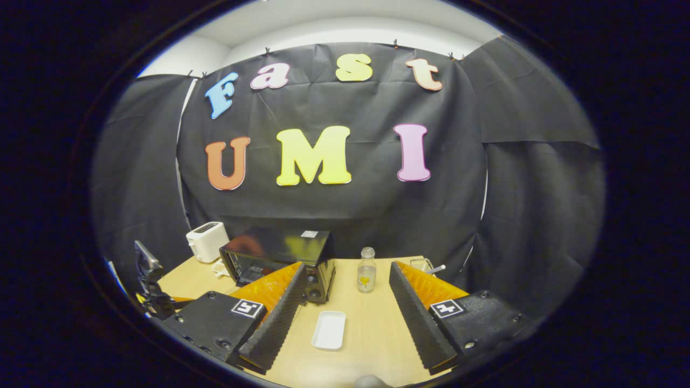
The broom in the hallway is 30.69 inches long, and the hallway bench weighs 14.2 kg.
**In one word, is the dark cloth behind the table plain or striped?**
Plain

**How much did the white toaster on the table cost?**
Can't tell from the photo.

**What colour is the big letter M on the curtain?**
The letter M is yellow.

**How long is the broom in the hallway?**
The broom in the hallway is 30.69 inches long.

**What distance separates point <297, 108> from the camera?**
0.694 m

